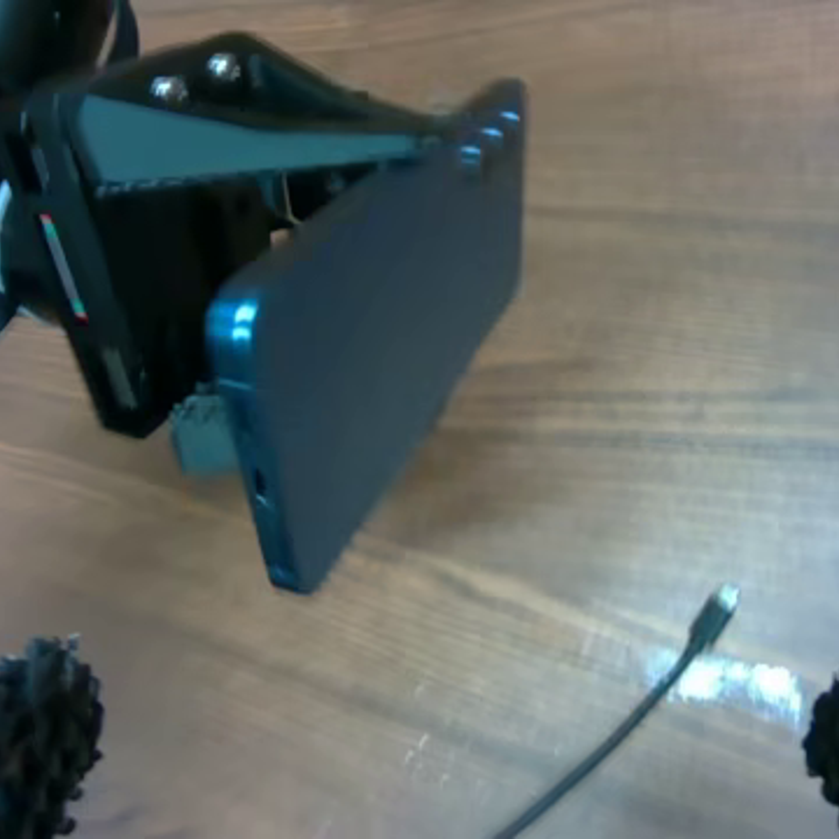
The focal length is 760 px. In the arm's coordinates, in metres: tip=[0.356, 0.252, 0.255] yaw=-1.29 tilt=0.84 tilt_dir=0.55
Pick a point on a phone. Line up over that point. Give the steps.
Phone: at (353, 318)
Spot straight below the gripper: (646, 704)
Gap right in the image ≈ -0.034 m
Gap up in the image ≈ 0.073 m
Image right, in the arm's axes = (cos(yaw), sin(yaw)) = (cos(-1.29), sin(-1.29)) = (0.277, -0.961)
Image up, in the arm's axes = (-sin(yaw), cos(yaw)) = (0.961, 0.277)
Move = gap right * image right + gap up * image up = -0.034 * (0.277, -0.961) + 0.073 * (0.961, 0.277) = (0.061, 0.053) m
New position = tip + move = (0.356, 0.252) + (0.061, 0.053) = (0.417, 0.305) m
Length of the move = sqrt(0.061^2 + 0.053^2) = 0.081 m
Lined up to begin with (within 0.02 m)? 0.081 >= 0.02, so no
